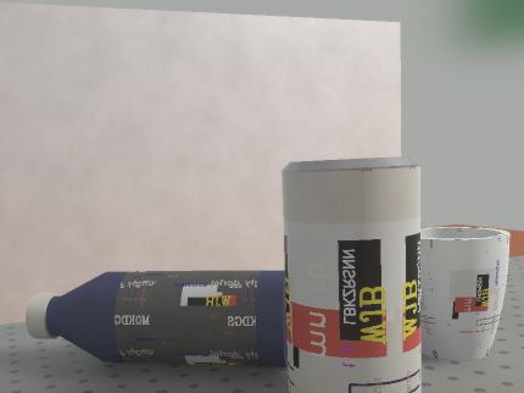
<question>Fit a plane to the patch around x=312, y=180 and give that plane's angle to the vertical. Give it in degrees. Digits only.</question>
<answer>0</answer>
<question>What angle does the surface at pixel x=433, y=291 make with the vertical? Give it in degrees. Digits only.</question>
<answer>6</answer>
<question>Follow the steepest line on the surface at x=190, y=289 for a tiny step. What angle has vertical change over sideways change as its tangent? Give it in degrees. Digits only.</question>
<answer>41</answer>
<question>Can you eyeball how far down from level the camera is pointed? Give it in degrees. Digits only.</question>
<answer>3</answer>
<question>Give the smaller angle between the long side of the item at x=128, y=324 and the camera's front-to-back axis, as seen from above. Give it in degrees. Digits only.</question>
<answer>82</answer>
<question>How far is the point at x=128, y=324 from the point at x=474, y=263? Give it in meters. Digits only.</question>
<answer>0.201</answer>
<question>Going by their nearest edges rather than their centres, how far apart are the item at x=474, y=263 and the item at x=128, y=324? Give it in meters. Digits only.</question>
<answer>0.070</answer>
